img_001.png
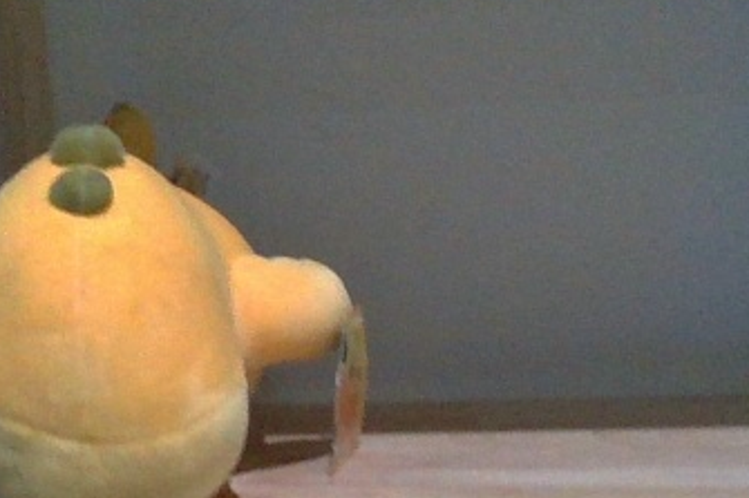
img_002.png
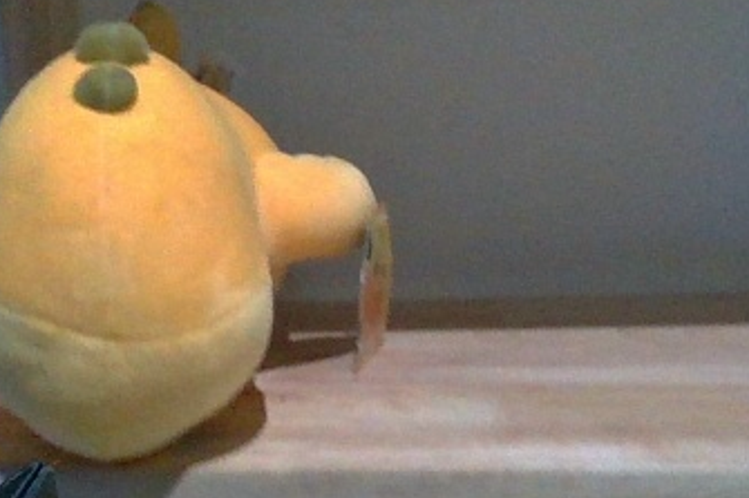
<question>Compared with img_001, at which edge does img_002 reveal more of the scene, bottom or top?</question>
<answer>Bottom.</answer>
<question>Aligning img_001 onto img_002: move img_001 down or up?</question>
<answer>Up.</answer>
